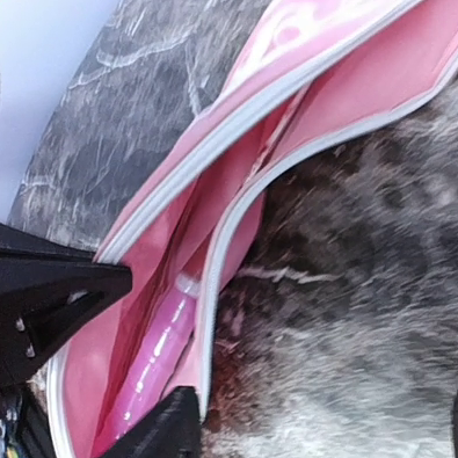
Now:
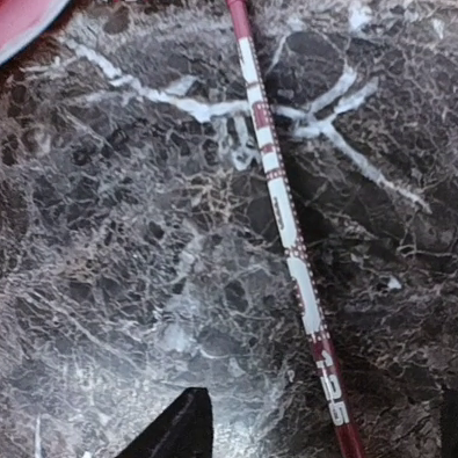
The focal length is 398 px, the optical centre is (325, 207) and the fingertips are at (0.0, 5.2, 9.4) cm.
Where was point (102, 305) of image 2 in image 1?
out of view
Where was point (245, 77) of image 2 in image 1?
out of view
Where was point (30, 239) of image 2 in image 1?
[435, 279]
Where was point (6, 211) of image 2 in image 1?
[394, 252]
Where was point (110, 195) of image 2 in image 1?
out of view
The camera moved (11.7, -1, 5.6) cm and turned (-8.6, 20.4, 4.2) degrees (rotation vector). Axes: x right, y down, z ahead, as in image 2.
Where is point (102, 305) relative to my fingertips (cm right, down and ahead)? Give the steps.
Match in image 1: out of view, so can't triangulate
Depth ≈ 13.4 cm
Right of the camera ≈ -8.6 cm
Down from the camera ≈ 3.8 cm
From the fingertips = (right, down, depth) - fingertips = (-8.6, 3.8, 13.4) - (0.0, 5.2, 9.4) = (-8.6, -1.4, 4.0) cm
Would closing now pinch that exact spot? no
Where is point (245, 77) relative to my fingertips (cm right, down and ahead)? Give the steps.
Match in image 1: out of view, so can't triangulate
Depth ≈ 13.5 cm
Right of the camera ≈ -2.9 cm
Down from the camera ≈ -4.6 cm
From the fingertips = (right, down, depth) - fingertips = (-2.9, -4.6, 13.5) - (0.0, 5.2, 9.4) = (-2.9, -9.8, 4.1) cm
Would closing now pinch that exact spot? no
